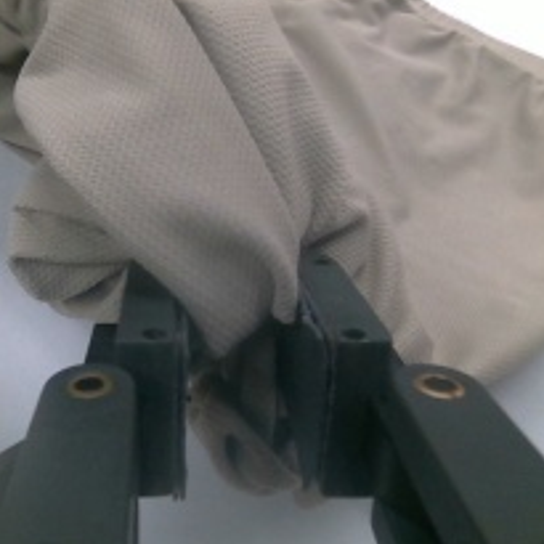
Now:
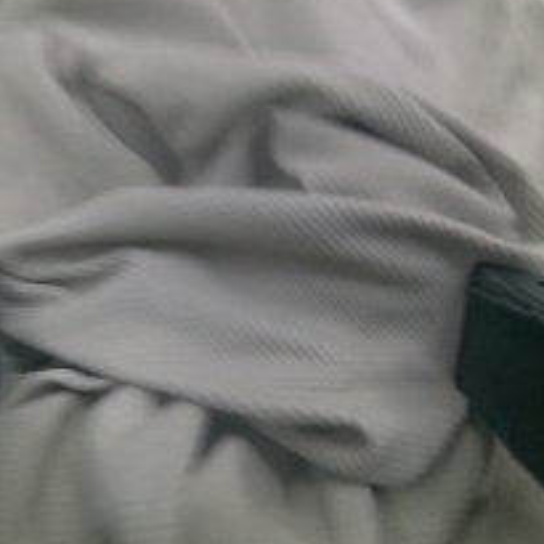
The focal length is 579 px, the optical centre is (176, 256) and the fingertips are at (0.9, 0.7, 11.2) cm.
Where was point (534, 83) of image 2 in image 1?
[486, 98]
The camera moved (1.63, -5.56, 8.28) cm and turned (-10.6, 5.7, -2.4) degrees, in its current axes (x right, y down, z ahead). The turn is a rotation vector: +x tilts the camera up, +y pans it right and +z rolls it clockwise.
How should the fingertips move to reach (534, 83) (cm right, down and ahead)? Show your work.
Same point in image 1: (486, 98)
Lens distortion: small
Without the rotation = (486, 98) rotated by (10.6, -5.7, 2.4) degrees = (442, -1)
Shift in x = 442 - 534 = -92 px
Pixels from centre = 442 - 176 = 266 px
Depth = (focal length * move right - pixels from centre * move ahead) / shift = (579 * 1.63 - 266 * 8.28) / (-92) = (943.77 - 2202.48) / (-92) = -1258.71 / (-92) = 13.7 cm
Right of the camera = (x - centre x) * depth / focal length = (534 - 176) * 13.7 / 579 = 8.5 cm
Down from the camera = (y - centre y) * depth / focal length = (83 - 256) * 13.7 / 579 = -4.1 cm
From the fingertips = (right, down, depth) - fingertips = (8.5, -4.1, 13.7) - (0.9, 0.7, 11.2) = (7.6, -4.8, 2.5) cm
Would closing now pinch that exact spot? no
